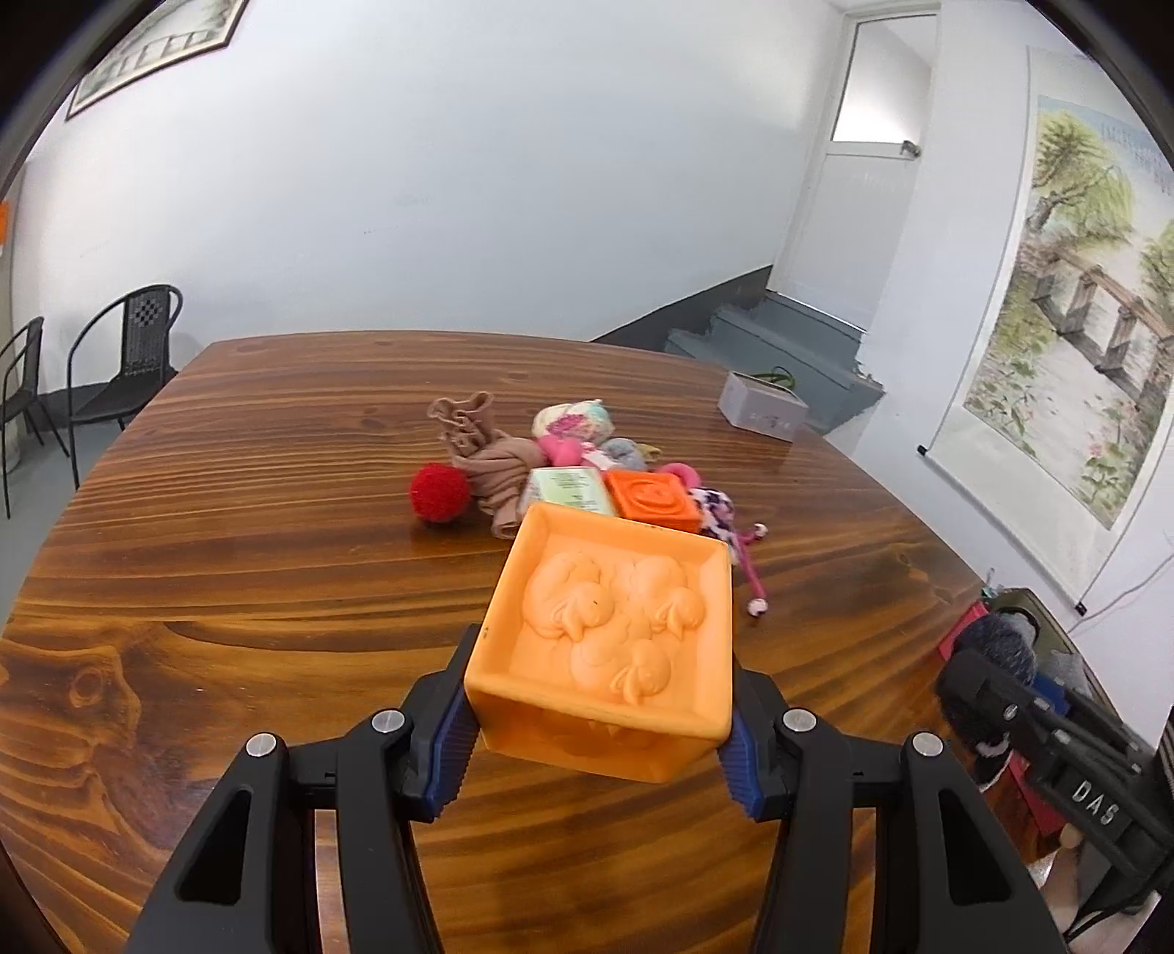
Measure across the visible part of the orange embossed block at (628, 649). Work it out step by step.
Actual size ≈ 5.2 cm
Edges: (485, 619), (731, 672)
Size in pixels = √((731 − 485)² + (672 − 619)²) = 252 px
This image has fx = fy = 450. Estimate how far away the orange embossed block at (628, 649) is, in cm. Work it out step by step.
Distance from the camera = focal length × actual size / size in pixels = 450 × 5.2 / 252 = 9.3 cm
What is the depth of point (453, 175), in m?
1.31
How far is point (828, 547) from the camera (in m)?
0.39
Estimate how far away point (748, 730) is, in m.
0.07
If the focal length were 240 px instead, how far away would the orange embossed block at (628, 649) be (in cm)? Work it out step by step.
Distance from the camera = focal length × actual size / size in pixels = 240 × 5.2 / 252 = 5.0 cm
